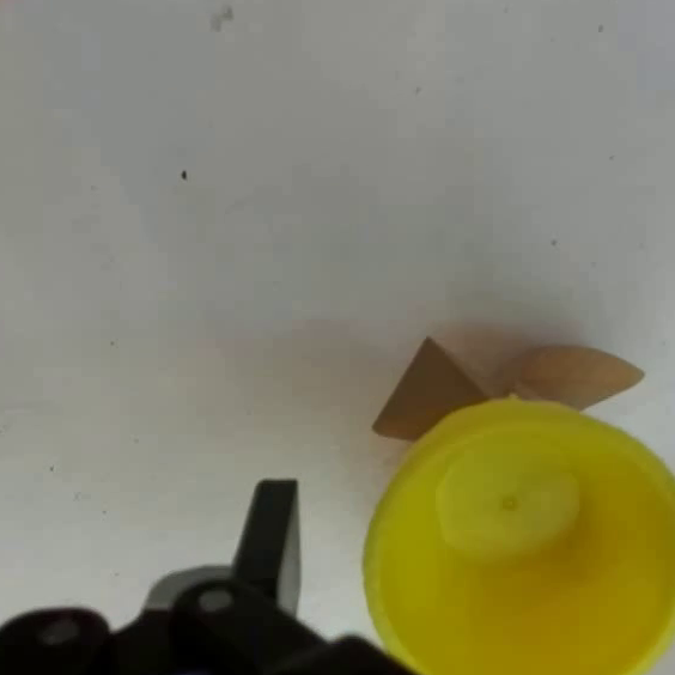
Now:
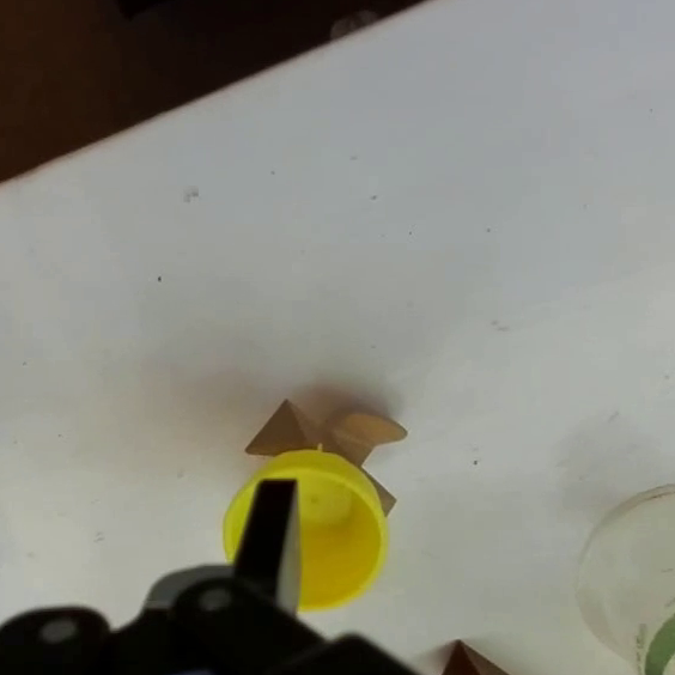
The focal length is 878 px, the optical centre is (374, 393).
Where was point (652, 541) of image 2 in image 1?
out of view
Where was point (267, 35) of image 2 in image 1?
hidden
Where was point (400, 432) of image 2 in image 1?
[629, 370]
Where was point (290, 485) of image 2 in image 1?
on the gripper
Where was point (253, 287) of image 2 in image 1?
[342, 166]
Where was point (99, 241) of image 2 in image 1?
[79, 121]
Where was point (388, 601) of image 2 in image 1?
hidden
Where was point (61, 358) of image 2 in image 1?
[40, 336]
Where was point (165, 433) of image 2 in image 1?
[223, 441]
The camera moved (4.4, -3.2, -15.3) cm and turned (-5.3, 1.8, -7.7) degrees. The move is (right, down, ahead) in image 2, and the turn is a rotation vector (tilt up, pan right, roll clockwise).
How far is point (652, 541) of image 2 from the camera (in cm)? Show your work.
In image 1: out of view, so can't triangulate
Estimated depth: about 39.2 cm
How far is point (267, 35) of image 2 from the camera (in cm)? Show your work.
In image 1: hidden, so can't triangulate
Estimated depth: about 114.4 cm
